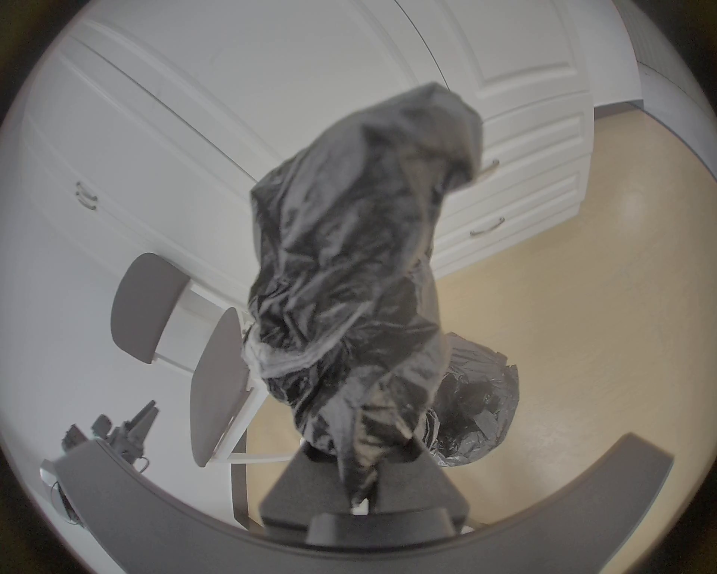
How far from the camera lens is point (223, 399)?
339mm

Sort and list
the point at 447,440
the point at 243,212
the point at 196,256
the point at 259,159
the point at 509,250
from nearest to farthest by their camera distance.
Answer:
the point at 447,440, the point at 259,159, the point at 243,212, the point at 196,256, the point at 509,250

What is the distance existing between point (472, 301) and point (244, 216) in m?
0.69

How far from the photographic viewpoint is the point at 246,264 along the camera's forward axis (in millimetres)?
530

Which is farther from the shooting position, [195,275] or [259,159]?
[195,275]

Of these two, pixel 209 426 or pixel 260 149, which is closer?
pixel 260 149

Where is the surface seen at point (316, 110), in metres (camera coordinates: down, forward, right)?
(-0.297, 0.250, -0.071)

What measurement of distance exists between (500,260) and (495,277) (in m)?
0.07

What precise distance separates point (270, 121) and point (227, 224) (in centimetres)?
26.8

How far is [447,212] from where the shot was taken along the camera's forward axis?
43.7 cm

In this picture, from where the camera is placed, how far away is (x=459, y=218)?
17.77 inches

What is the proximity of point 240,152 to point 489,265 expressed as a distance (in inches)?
29.63

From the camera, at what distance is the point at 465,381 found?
0.29m

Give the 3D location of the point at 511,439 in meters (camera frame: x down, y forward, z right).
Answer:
(0.380, 0.324, 0.385)

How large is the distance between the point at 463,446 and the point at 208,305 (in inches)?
36.53

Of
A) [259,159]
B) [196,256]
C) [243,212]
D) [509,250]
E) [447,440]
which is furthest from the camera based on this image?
[509,250]

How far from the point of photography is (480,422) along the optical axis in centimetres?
23.9

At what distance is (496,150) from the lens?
0.987 ft

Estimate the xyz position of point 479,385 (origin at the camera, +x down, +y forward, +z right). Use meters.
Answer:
(0.165, 0.271, 0.203)

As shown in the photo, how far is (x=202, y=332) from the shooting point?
2.508ft

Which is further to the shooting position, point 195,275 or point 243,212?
point 195,275

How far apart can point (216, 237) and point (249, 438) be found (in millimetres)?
1084

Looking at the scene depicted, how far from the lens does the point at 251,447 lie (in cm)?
78.6
